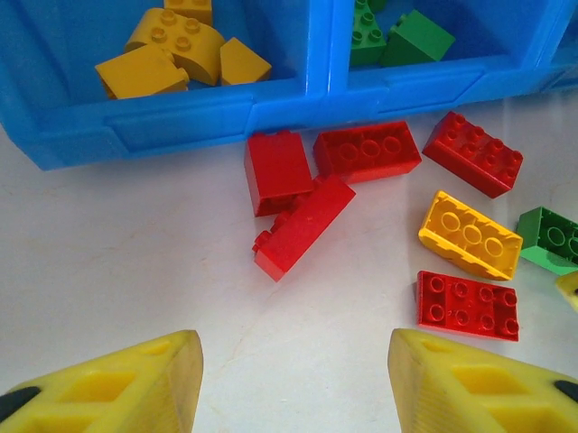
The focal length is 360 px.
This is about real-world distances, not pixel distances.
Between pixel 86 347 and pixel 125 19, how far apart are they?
21.7 centimetres

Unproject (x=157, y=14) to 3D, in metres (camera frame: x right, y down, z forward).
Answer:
(-0.085, -0.130, 0.227)

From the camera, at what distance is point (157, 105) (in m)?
0.169

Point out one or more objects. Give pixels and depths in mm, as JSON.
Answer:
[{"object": "tray", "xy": [181, 131], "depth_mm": 183}]

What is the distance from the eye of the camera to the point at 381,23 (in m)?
0.293

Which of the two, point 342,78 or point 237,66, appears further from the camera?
point 237,66

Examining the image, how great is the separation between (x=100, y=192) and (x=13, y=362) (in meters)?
0.095

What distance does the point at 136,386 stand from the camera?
0.210 ft

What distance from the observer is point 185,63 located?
0.739 ft

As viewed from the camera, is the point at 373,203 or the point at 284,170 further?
the point at 373,203

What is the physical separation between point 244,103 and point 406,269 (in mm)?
143

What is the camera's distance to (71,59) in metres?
0.229

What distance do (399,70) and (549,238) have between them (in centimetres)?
14.7

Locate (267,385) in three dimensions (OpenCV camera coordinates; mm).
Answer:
(-12, 91, 190)

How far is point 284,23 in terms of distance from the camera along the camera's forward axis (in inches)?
7.67

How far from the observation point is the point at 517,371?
67 mm

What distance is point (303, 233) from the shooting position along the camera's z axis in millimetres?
189

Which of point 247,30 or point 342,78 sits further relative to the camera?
point 247,30
